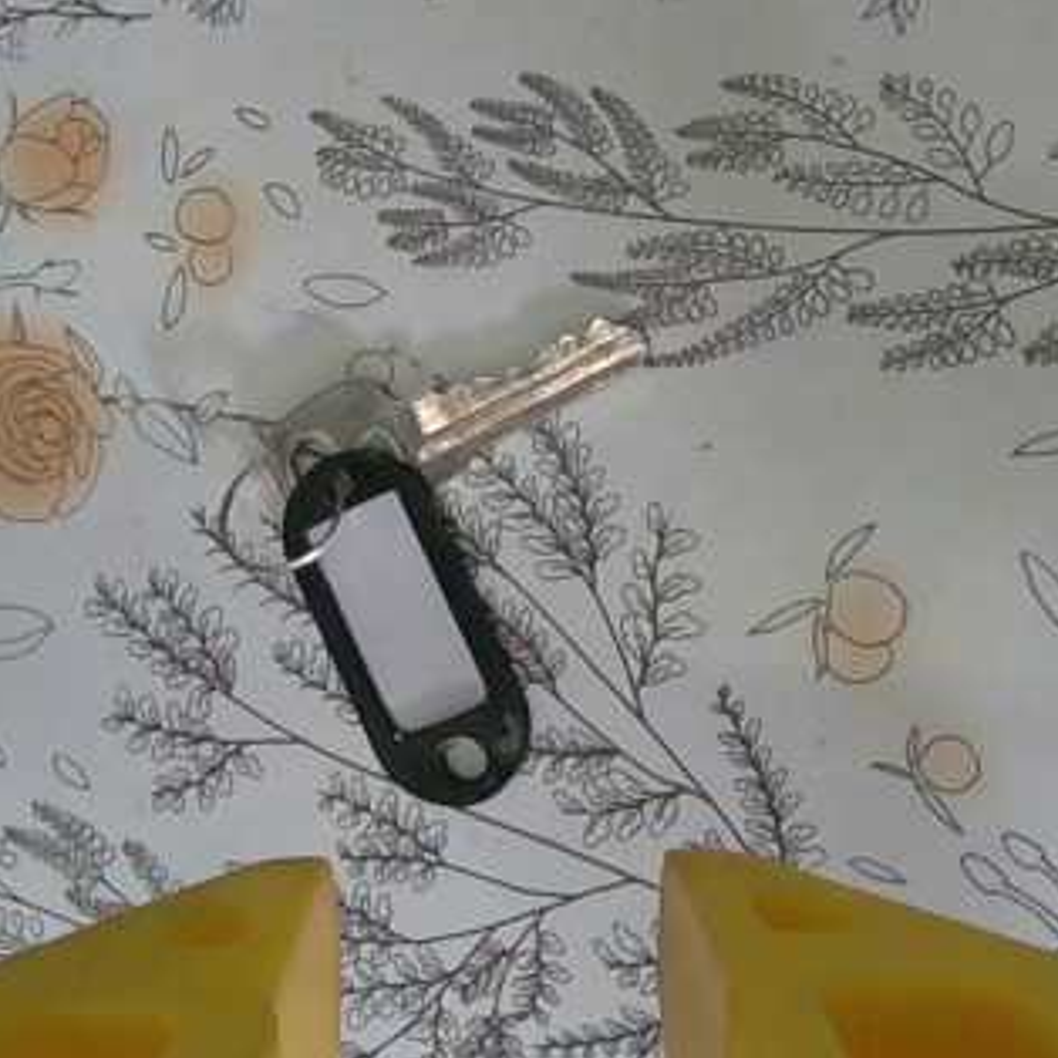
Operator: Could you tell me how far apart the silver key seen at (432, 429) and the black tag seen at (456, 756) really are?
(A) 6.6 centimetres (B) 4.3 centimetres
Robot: B
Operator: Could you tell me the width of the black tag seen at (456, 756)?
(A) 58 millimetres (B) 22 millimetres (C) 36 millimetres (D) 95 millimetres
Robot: B
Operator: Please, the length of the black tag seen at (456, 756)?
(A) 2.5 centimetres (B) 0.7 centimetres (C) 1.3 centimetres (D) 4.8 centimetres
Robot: D
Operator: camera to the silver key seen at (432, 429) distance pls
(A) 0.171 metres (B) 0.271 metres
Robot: A
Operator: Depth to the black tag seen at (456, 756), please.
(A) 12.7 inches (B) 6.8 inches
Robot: B
